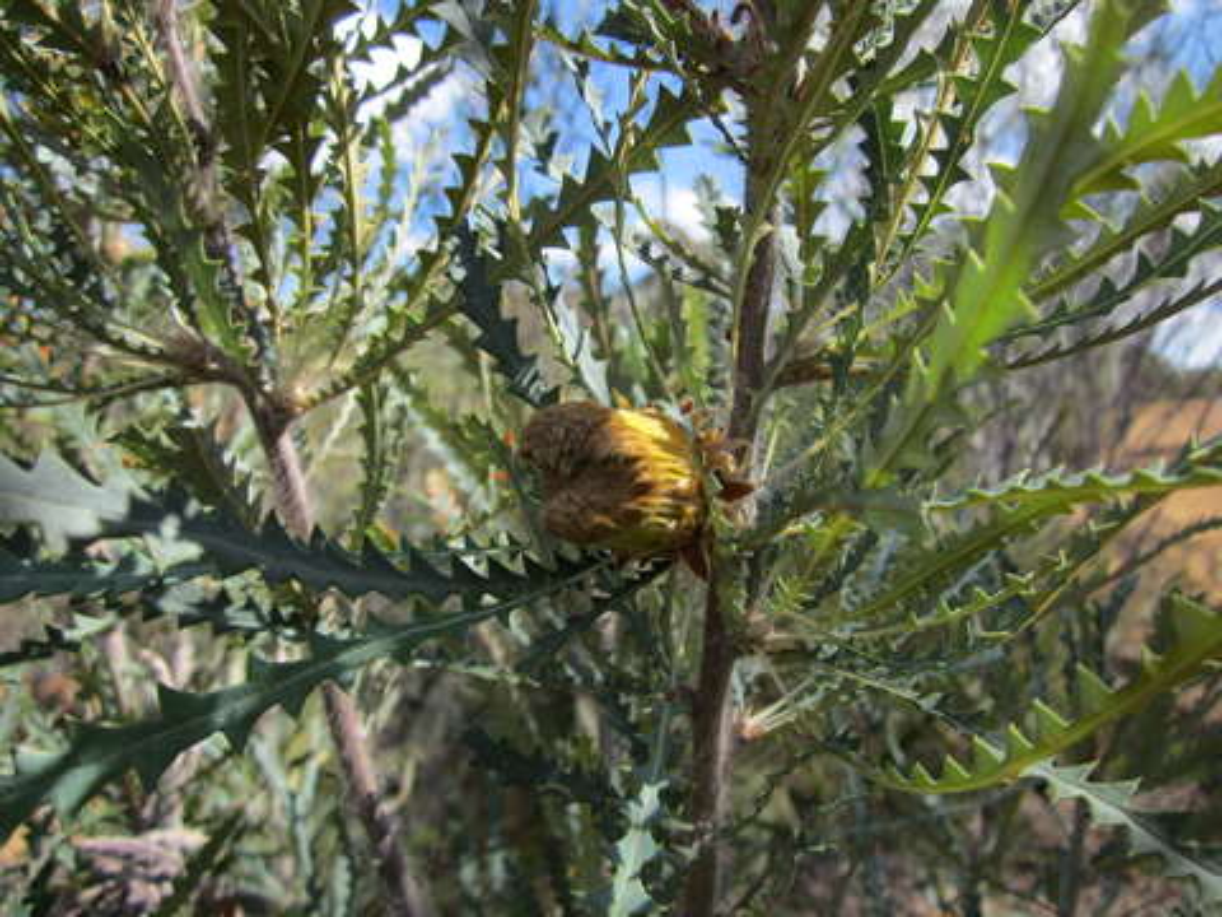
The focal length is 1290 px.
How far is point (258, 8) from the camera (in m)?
0.307
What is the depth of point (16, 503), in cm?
25.1
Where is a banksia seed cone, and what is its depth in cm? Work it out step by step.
Location: (617, 477)
Edges: (528, 429), (701, 526)
Size in the image = √((701 − 528)² + (526 − 429)²) = 198 px
Physical size ≈ 4.5 cm
Depth = focal length × physical size ÷ size in the image = 1290 × 4.5 ÷ 198 = 29.3 cm
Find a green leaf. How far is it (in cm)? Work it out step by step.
Location: (497, 327)
Edges: (459, 230), (538, 406)
Size in the image = √((538 − 459)² + (406 − 230)²) = 193 px
Physical size ≈ 4.9 cm
Depth = focal length × physical size ÷ size in the image = 1290 × 4.9 ÷ 193 = 32.8 cm
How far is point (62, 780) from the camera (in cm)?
24.8
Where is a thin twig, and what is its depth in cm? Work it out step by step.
Location: (719, 620)
Edges: (703, 910), (749, 39)
Size in the image = √((749 − 703)² + (910 − 39)²) = 872 px
Physical size ≈ 23.4 cm
Depth = focal length × physical size ÷ size in the image = 1290 × 23.4 ÷ 872 = 34.6 cm
